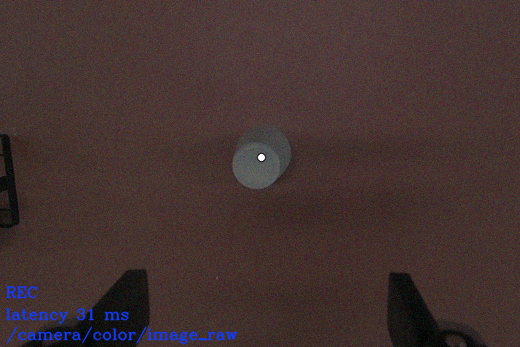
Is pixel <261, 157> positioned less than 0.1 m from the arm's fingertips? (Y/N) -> N
